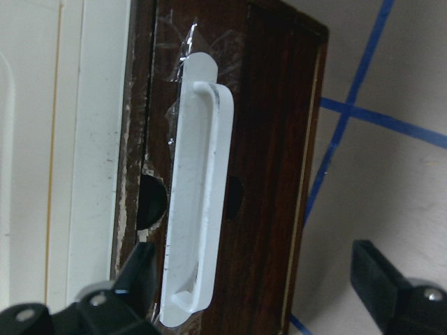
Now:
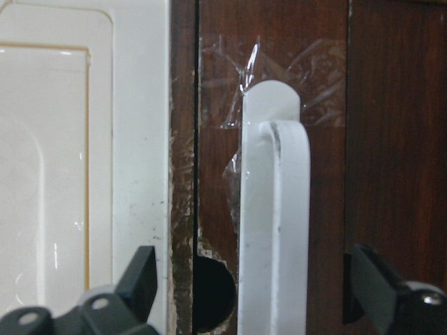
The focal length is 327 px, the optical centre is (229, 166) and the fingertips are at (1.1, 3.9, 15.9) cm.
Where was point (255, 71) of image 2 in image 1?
[192, 43]
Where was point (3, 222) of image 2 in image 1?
out of view
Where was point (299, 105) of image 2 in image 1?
[217, 73]
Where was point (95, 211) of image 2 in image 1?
[60, 135]
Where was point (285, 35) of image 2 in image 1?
[211, 21]
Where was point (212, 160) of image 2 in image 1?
[159, 103]
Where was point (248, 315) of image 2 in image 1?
[177, 214]
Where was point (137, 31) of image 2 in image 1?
out of view
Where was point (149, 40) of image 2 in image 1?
out of view
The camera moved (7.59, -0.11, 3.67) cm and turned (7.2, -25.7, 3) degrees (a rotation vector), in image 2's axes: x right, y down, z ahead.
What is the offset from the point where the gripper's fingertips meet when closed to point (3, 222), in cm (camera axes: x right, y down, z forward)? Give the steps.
In image 1: out of view, so can't triangulate
Depth: about 16.1 cm
Right of the camera = (x - centre x) * depth / focal length = (3 - 229) * 16.1 / 327 = -11.1 cm
Down from the camera = (y - centre y) * depth / focal length = (222 - 166) * 16.1 / 327 = 2.8 cm
From the fingertips = (right, down, depth) - fingertips = (-11.1, 2.8, 16.1) - (1.1, 3.9, 15.9) = (-12.2, -1.1, 0.2) cm
Between the fingers? no
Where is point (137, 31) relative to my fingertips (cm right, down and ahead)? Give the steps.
In image 1: out of view, so can't triangulate
Depth: about 16.7 cm
Right of the camera = (x - centre x) * depth / focal length = (137 - 229) * 16.7 / 327 = -4.7 cm
Down from the camera = (y - centre y) * depth / focal length = (31 - 166) * 16.7 / 327 = -6.9 cm
From the fingertips = (right, down, depth) - fingertips = (-4.7, -6.9, 16.7) - (1.1, 3.9, 15.9) = (-5.8, -10.8, 0.8) cm
Between the fingers? no
